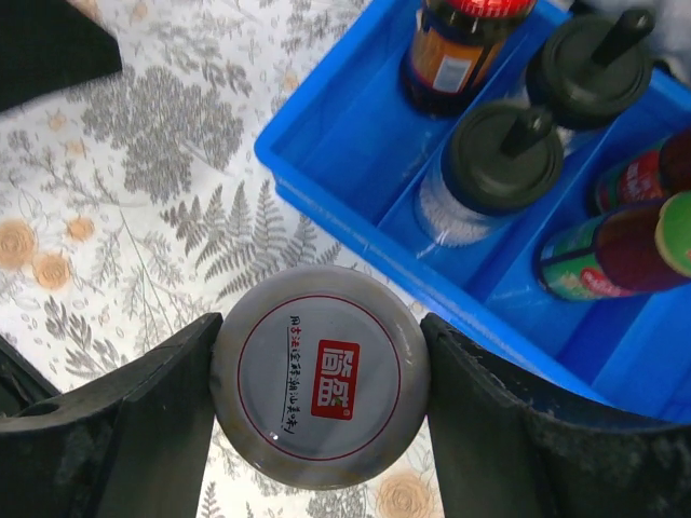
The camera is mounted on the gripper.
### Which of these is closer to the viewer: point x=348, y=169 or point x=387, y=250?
point x=387, y=250

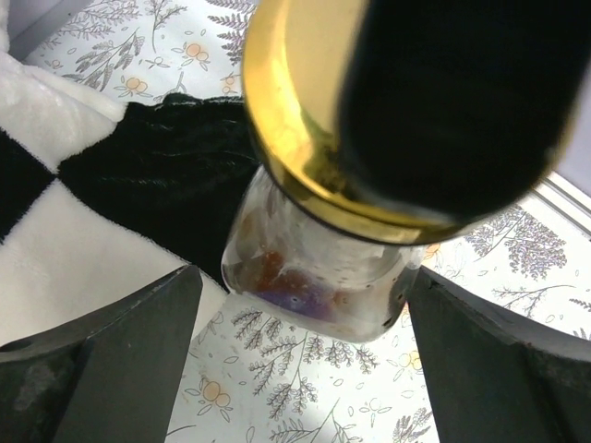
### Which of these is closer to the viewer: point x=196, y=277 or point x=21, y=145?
point x=196, y=277

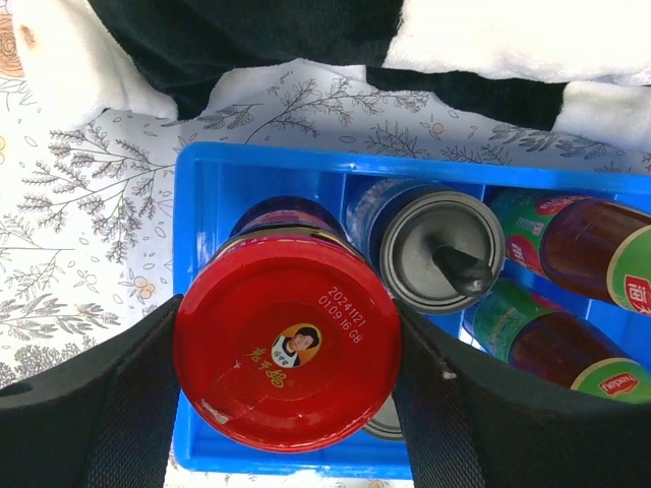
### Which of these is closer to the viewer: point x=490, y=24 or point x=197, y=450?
point x=490, y=24

